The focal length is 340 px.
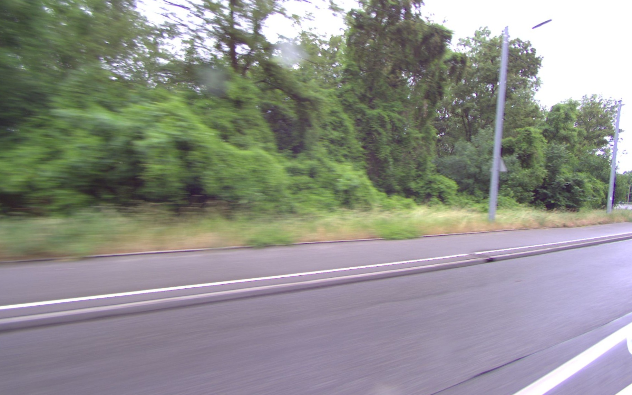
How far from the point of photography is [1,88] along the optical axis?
9.40m

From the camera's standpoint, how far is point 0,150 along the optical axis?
30.3ft

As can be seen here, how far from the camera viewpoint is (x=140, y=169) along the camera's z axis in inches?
349

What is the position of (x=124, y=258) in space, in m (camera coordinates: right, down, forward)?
(-3.62, 1.12, 6.40)

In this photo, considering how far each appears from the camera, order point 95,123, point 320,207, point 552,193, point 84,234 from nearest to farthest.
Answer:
point 84,234 < point 95,123 < point 320,207 < point 552,193

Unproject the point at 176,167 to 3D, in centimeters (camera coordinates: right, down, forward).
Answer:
(-350, -71, 850)

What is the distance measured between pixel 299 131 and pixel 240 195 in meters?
8.62

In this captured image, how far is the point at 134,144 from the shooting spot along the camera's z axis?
8217 millimetres

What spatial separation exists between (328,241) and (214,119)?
6515 millimetres

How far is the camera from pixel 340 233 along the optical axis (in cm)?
994

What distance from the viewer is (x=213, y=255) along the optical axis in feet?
22.8

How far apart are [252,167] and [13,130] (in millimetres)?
6734

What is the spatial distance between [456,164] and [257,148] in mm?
19419

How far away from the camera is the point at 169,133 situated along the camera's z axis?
8266 millimetres

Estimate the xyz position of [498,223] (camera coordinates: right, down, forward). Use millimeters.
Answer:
(8222, 1105, 15335)

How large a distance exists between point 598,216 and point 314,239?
943 inches

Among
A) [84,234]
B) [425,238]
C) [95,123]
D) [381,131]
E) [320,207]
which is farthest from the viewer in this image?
[381,131]

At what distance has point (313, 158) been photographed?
13.8 m

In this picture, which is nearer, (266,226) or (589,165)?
(266,226)

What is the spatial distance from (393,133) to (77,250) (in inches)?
742

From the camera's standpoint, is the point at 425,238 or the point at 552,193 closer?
the point at 425,238

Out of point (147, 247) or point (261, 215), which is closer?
point (147, 247)

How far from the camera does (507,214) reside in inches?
681
